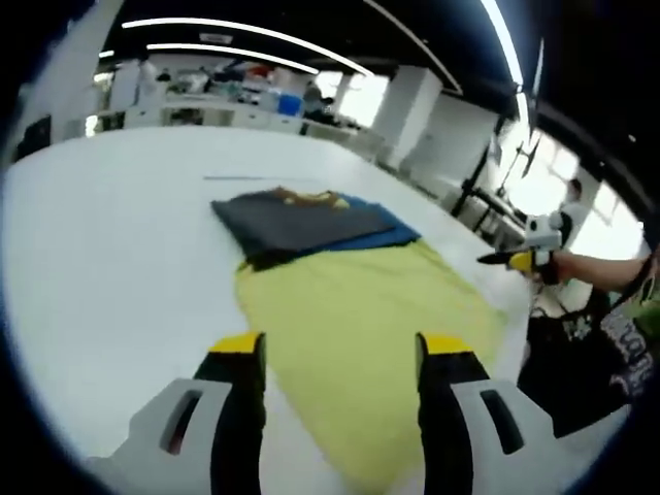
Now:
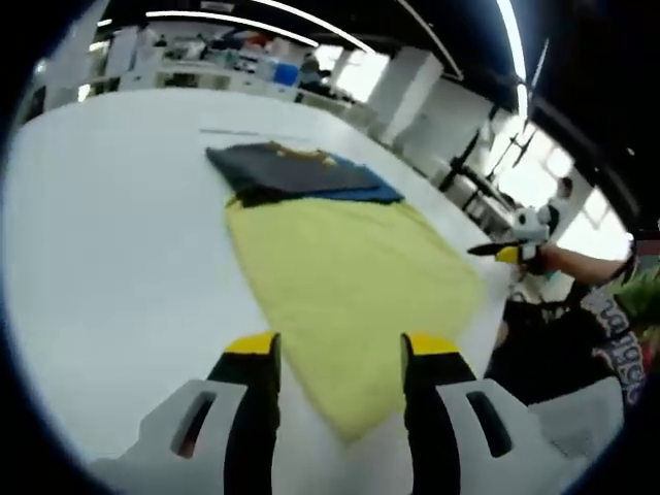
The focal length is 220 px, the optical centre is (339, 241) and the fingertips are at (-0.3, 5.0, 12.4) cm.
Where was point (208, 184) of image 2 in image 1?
[216, 243]
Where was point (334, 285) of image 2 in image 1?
[353, 351]
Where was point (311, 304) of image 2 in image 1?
[329, 373]
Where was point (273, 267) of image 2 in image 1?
[290, 339]
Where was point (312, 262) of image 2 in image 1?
[330, 329]
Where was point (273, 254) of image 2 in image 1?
[289, 324]
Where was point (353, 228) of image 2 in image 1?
[370, 282]
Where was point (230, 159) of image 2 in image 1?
[237, 214]
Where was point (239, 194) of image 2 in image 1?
[249, 258]
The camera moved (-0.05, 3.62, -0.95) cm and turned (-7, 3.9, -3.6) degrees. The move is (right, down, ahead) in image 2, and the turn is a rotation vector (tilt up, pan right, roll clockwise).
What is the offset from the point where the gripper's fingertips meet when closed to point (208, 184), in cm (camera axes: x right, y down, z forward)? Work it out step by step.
In image 1: (216, 243)
Lens distortion: too large to triangulate
Depth ≈ 22.4 cm
Right of the camera ≈ -15.7 cm
Down from the camera ≈ -6.9 cm
Offset = (right, down, depth) - fingertips = (-15.7, -6.9, 22.4) - (-0.3, 5.0, 12.4) = (-15.4, -11.9, 10.0) cm
Would closing now pinch that exact spot? no
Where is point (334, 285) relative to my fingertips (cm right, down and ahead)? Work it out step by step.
In image 1: (353, 351)
Lens distortion: too large to triangulate
Depth ≈ 19.7 cm
Right of the camera = (x - centre x) * depth / focal length = (334 - 339) * 19.7 / 220 = -0.4 cm
Down from the camera = (y - centre y) * depth / focal length = (285 - 241) * 19.7 / 220 = 3.9 cm
Offset = (right, down, depth) - fingertips = (-0.4, 3.9, 19.7) - (-0.3, 5.0, 12.4) = (-0.1, -1.1, 7.3) cm
Would closing now pinch that exact spot? no
